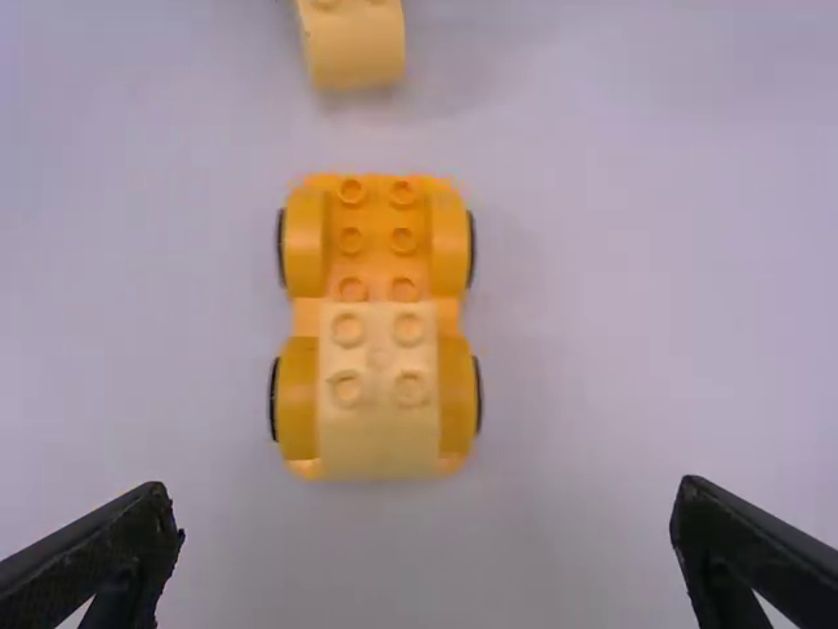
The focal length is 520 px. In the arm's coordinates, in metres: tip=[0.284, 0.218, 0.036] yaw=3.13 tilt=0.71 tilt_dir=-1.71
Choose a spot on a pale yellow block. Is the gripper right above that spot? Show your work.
Pale yellow block: pixel (379, 393)
Where the gripper would land: (401, 484)
Offset right in the picture ≈ -0.008 m
Offset up in the picture ≈ 0.025 m
Picture right, in the arm's axes = (cos(yaw), sin(yaw)) = (cos(3.13), sin(3.13)) = (-1.000, 0.012)
Picture up, in the arm's axes = (-sin(yaw), cos(yaw)) = (-0.012, -1.000)
Move = offset right × picture right + offset up × picture up = -0.008 × (-1.000, 0.012) + 0.025 × (-0.012, -1.000) = (0.008, -0.025) m
Goal = tip + move = (0.284, 0.218) + (0.008, -0.025) = (0.292, 0.193) m
Distance to move = √(0.008² + (-0.025)²) = 0.026 m
Lined up (within 0.02 m)? 0.026 ≥ 0.02, so no
